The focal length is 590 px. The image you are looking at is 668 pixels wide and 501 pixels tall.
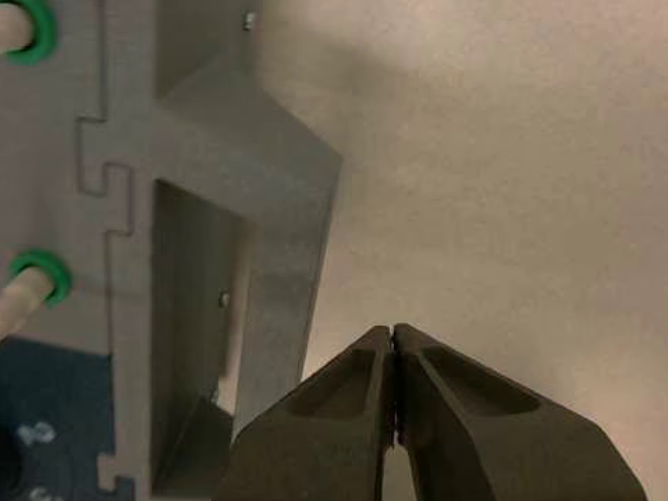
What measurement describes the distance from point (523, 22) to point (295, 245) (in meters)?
0.111

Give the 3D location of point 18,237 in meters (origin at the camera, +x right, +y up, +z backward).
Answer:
(-0.073, 0.003, -0.140)

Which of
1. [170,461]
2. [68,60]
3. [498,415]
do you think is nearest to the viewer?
[498,415]

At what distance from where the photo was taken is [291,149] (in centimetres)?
13.3

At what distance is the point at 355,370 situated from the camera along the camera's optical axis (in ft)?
0.360

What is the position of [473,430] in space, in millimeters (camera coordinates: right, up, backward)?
(20, -25, -82)

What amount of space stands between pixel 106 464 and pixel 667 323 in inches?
8.17

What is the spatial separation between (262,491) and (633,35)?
0.179 metres

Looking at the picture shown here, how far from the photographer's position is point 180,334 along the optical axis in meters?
0.172

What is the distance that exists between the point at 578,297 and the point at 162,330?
0.157 metres

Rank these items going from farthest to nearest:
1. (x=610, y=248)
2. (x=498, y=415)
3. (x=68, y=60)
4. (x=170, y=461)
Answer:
(x=610, y=248)
(x=170, y=461)
(x=68, y=60)
(x=498, y=415)

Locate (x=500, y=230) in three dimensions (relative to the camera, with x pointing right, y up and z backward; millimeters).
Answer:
(62, 8, -219)

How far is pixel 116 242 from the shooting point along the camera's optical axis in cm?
13.8

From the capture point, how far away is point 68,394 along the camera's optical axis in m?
0.164

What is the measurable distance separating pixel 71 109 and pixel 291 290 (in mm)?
60

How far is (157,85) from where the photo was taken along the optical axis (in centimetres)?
12.0

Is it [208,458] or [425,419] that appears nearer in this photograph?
[425,419]

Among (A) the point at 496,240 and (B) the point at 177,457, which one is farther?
(A) the point at 496,240

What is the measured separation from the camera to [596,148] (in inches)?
7.84

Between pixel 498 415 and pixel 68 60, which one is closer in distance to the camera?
pixel 498 415

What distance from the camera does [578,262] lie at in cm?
22.1

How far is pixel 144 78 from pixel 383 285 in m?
0.140

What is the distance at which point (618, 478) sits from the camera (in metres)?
0.071
